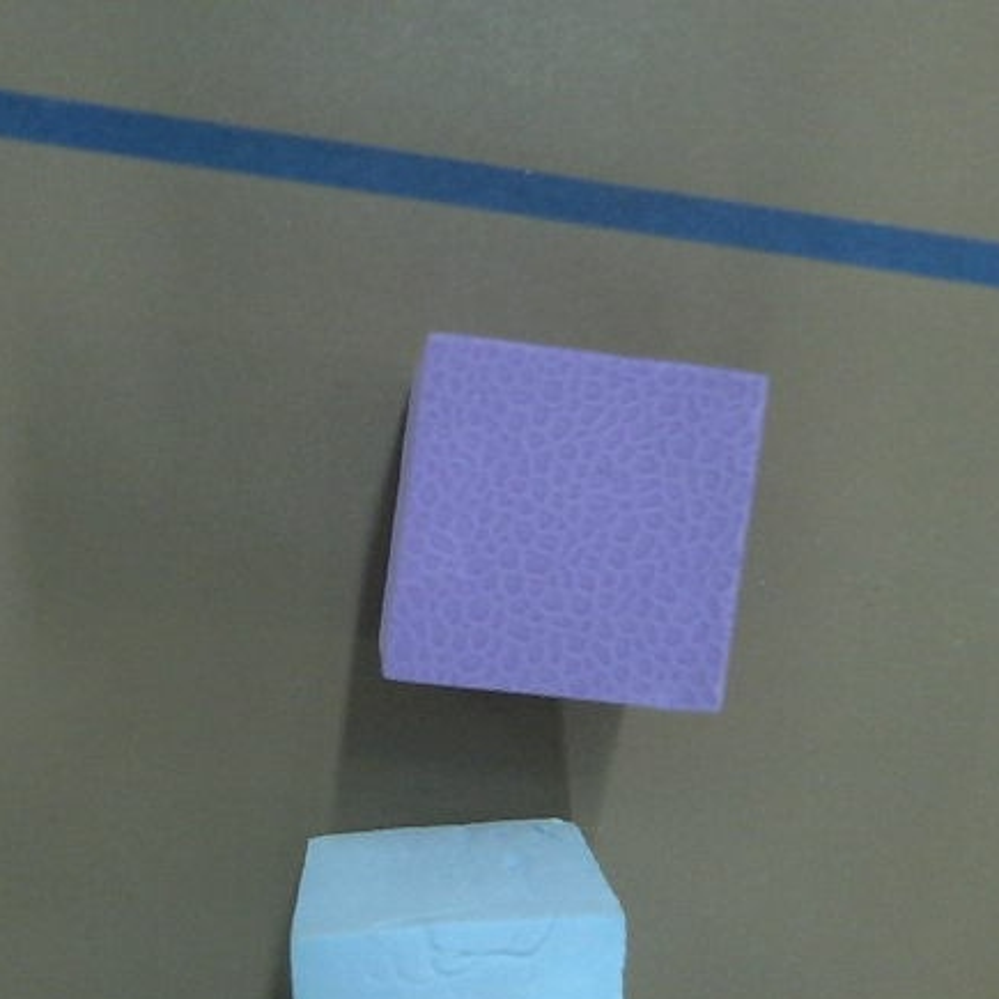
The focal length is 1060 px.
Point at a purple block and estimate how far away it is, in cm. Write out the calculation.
Pixel: (577, 483)
Endpoints: (399, 503), (743, 547)
Span in the image = sqrt((743 - 399)**2 + (547 - 503)**2) = 347 px
Actual span ~ 6.1 cm
Distance from the camera = focal length * actual span / span in the image = 1060 * 6.1 / 347 = 18.6 cm
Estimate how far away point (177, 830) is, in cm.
24.6
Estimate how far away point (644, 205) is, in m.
0.242
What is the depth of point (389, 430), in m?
0.243
